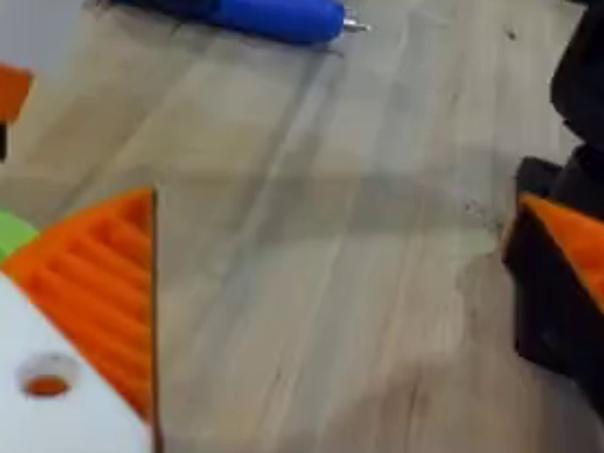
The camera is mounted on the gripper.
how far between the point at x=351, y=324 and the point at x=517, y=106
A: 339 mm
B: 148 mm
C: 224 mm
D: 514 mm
A
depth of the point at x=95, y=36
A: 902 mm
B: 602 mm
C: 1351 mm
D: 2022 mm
B
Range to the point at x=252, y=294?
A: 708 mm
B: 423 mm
B
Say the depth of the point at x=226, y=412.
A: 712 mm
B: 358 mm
B
